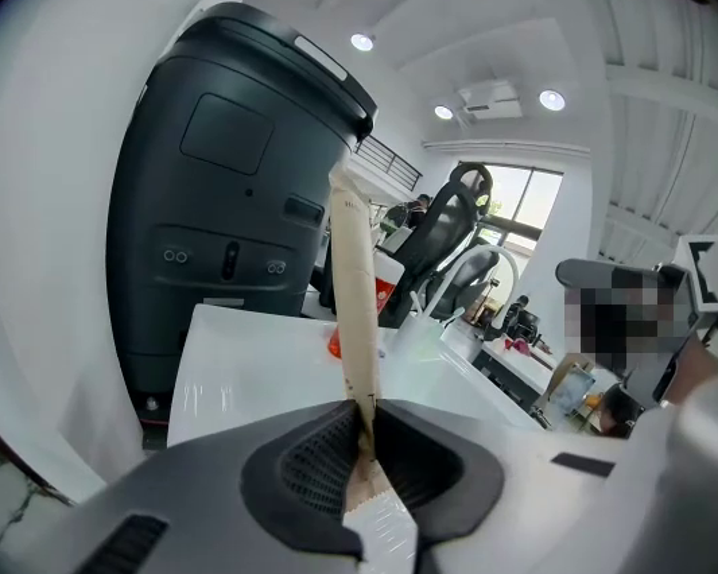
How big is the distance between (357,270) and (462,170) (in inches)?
31.71

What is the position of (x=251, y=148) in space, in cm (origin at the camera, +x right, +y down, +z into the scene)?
(-20.9, -27.3, 33.8)

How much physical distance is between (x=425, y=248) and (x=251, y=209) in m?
0.579

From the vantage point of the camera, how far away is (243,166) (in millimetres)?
344

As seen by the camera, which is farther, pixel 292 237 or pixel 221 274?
pixel 292 237

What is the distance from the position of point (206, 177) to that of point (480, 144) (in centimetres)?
644.1

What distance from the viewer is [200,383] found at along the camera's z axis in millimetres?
194

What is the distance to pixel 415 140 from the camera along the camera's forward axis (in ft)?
18.046

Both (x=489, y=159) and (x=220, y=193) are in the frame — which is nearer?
(x=220, y=193)

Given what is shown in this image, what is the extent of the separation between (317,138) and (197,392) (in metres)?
0.526

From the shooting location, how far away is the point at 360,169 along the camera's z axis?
527.5 cm

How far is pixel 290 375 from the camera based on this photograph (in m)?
0.291

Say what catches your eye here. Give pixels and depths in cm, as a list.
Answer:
- beige tube [354,297]: 10.3 cm

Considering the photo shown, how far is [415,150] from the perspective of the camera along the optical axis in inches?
221.96

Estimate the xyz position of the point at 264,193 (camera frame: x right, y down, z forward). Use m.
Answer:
(-0.199, -0.201, 0.399)

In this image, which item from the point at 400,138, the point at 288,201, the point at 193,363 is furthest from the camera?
the point at 400,138

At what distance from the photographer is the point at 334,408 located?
87 mm

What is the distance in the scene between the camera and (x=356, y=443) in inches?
3.54
